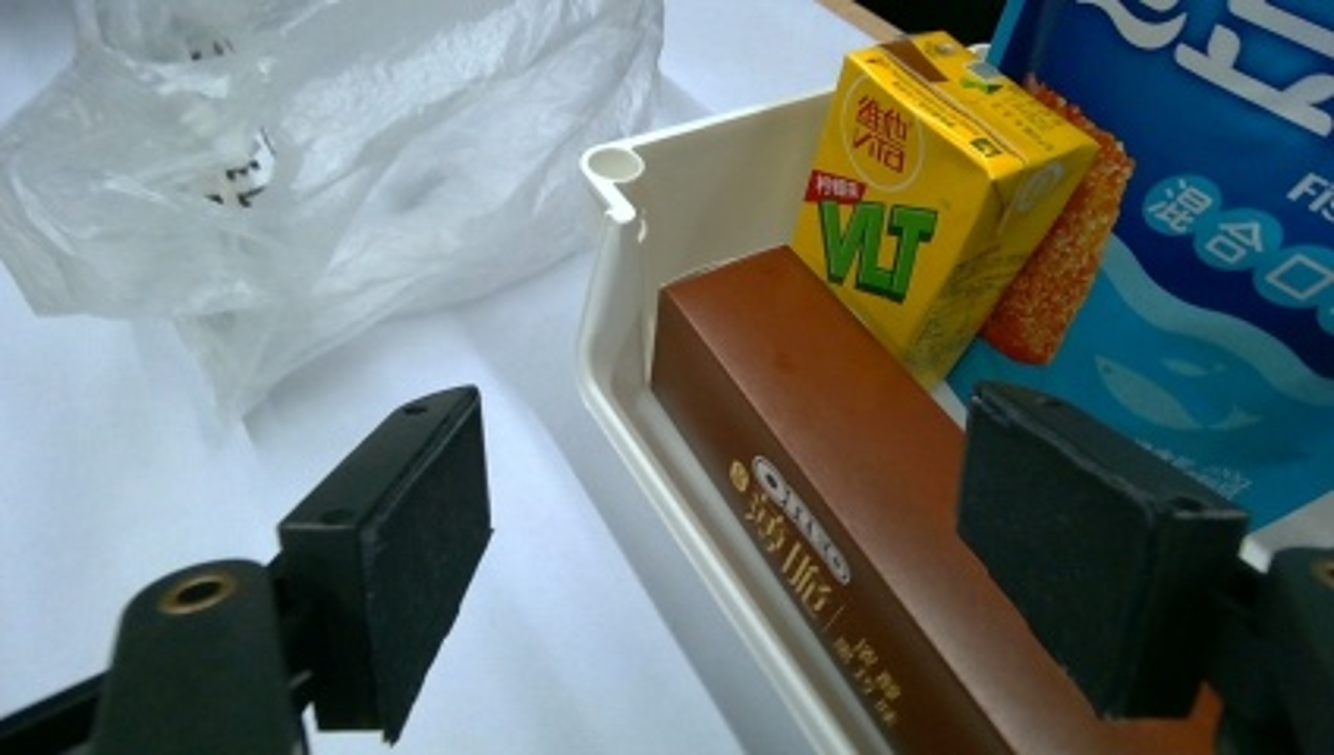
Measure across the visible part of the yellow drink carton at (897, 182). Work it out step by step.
Physical span: about 7.5 cm
Edge pixels: (821, 128), (1018, 269)
Span in the image = sqrt((1018 - 821)^2 + (269 - 128)^2) = 242 px
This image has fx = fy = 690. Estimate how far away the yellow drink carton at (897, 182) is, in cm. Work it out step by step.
Distance from the camera = focal length * physical span / span in the image = 690 * 7.5 / 242 = 21.4 cm
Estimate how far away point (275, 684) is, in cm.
5.1
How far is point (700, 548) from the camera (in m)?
0.190
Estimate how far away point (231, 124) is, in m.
0.188
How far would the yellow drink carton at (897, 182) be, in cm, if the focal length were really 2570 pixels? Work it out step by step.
Distance from the camera = focal length * physical span / span in the image = 2570 * 7.5 / 242 = 79.6 cm
